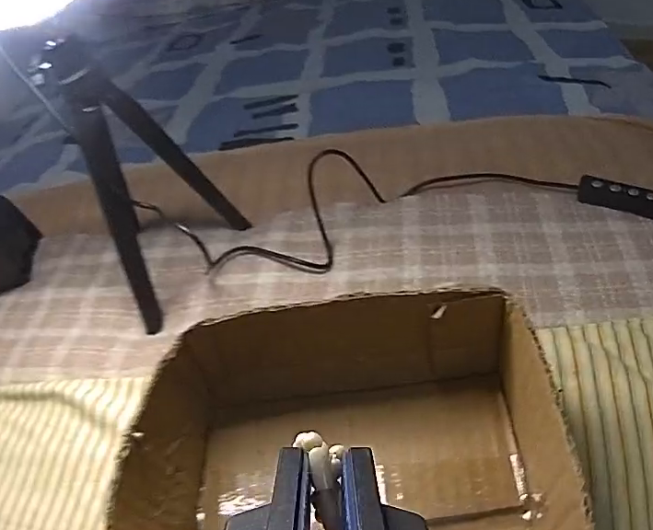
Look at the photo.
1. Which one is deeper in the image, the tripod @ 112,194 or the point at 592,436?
tripod @ 112,194
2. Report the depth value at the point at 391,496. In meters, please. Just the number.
0.243
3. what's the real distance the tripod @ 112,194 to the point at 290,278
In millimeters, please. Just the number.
131
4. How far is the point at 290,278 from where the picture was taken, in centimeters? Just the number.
38.0
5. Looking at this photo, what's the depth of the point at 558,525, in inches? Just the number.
7.4
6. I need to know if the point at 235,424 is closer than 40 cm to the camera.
yep
